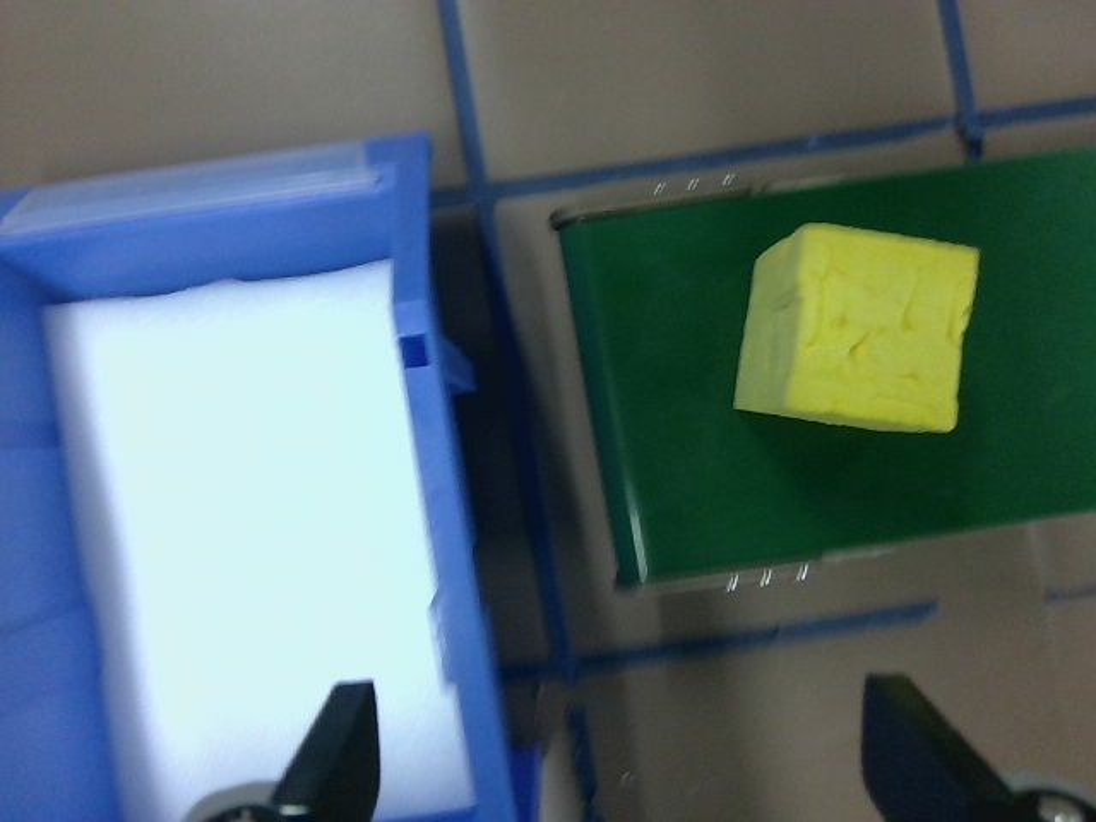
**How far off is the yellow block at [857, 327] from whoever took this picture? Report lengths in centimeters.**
The depth is 26.9 cm.

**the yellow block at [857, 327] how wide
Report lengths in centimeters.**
Close to 7.7 cm.

